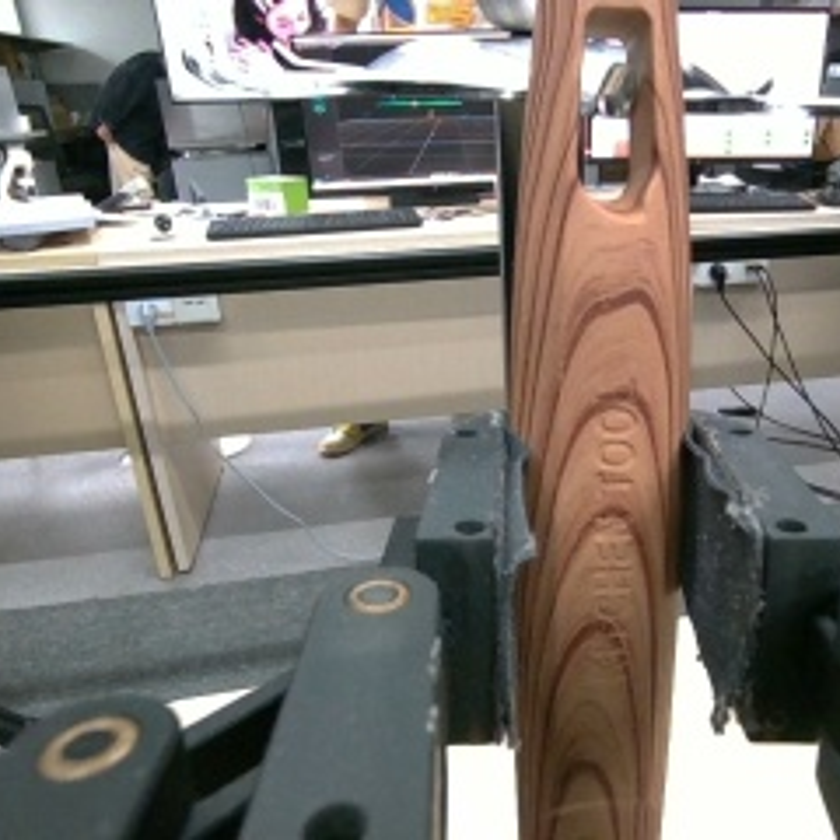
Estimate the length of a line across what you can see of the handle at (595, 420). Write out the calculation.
Actual span ~ 2.4 cm
Edge pixels: (509, 420), (684, 420)
Span in the image = 684 - 509 = 175 px
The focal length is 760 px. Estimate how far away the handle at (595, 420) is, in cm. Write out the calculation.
Distance from the camera = focal length * actual span / span in the image = 760 * 2.4 / 175 = 10.4 cm
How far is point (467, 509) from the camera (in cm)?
8.2
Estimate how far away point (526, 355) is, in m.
0.100
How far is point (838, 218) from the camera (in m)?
1.434
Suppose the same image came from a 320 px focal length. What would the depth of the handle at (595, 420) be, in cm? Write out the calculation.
Distance from the camera = focal length * actual span / span in the image = 320 * 2.4 / 175 = 4.4 cm
